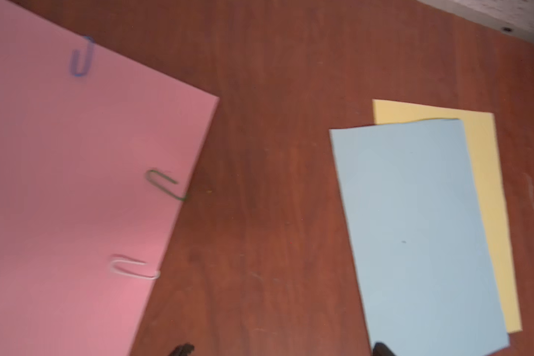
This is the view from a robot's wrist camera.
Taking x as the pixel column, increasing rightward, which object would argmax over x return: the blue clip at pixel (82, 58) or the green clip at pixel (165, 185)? The green clip
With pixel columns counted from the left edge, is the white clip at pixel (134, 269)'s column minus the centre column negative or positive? Negative
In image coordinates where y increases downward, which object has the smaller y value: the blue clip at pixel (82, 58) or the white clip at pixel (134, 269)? The blue clip
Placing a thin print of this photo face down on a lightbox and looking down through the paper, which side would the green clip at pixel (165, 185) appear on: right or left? Right
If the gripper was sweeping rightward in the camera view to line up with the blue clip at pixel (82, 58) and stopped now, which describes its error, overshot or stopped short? Overshot
